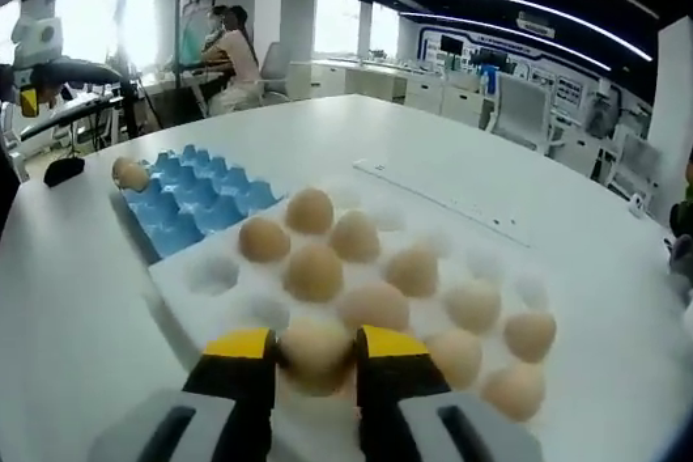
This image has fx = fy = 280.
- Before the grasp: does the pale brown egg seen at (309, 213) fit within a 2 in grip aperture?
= Yes
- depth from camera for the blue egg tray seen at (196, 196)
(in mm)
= 283
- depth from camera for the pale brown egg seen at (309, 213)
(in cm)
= 22.9
